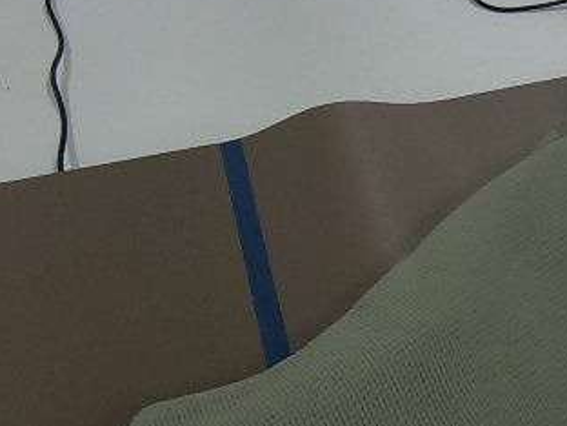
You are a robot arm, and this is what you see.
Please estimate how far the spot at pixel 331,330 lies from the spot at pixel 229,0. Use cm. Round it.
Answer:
About 37 centimetres
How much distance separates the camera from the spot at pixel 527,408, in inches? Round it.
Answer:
About 12 inches
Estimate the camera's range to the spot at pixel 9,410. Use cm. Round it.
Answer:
About 32 centimetres
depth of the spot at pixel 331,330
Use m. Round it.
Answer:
About 0.33 metres
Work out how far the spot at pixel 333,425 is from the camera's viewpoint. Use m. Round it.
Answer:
About 0.31 metres
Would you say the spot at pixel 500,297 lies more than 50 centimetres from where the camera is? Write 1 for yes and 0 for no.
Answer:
0
